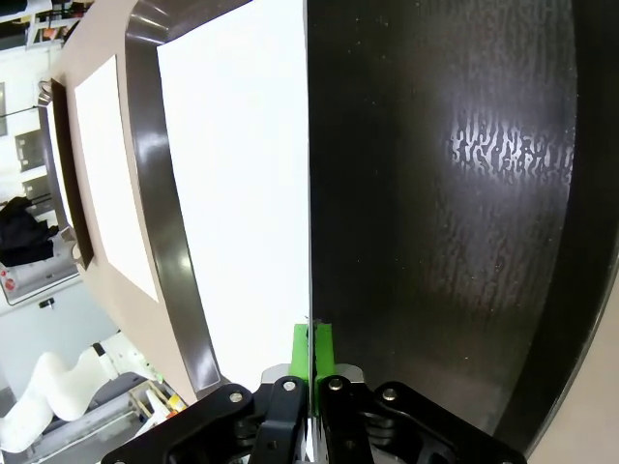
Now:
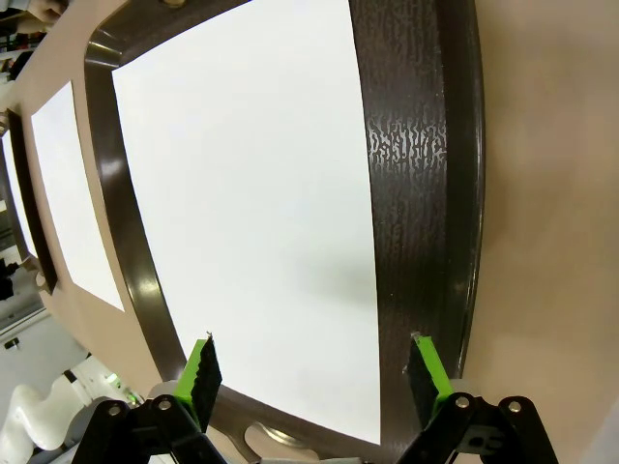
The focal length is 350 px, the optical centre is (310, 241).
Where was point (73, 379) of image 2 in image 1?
[101, 352]
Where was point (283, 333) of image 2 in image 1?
hidden
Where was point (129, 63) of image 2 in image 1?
[176, 39]
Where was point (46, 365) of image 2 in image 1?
[78, 330]
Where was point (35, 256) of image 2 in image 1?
[72, 228]
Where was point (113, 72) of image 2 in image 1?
[158, 48]
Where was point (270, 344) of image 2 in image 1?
hidden
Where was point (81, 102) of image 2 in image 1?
[125, 78]
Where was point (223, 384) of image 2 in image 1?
hidden
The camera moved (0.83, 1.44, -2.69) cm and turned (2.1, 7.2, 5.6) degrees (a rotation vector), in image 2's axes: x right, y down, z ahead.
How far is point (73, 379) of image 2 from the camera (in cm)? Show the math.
In image 1: (101, 352)
Lens distortion: too large to triangulate
Depth by eye ≈ 74.9 cm
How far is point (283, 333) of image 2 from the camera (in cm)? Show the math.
In image 1: hidden, so can't triangulate
Depth by eye ≈ 23.1 cm
